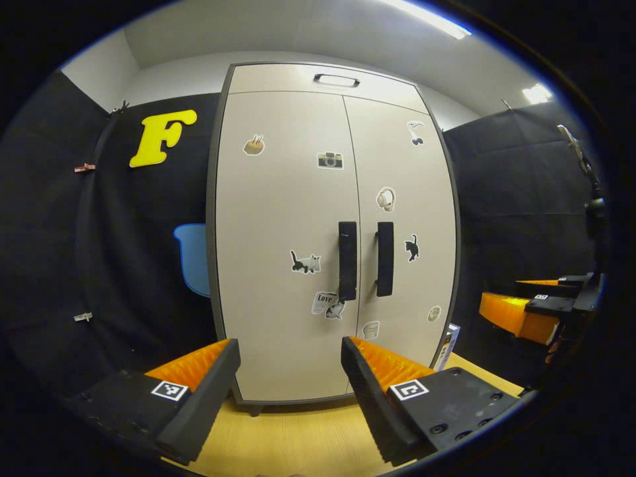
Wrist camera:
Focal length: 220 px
Question: The point at (x=281, y=298) from the point at (x=233, y=158), distance? Report lengths in centimetres. Leave out the unit.
Answer: 30.1

Question: Estimate how far from the lens the point at (x=191, y=221) is. Report lengths in centimetres. Leave out the unit.
Answer: 66.8

Question: Give me the depth of the point at (x=281, y=298). Report lengths in centimetres. Leave out the unit.
Answer: 36.0

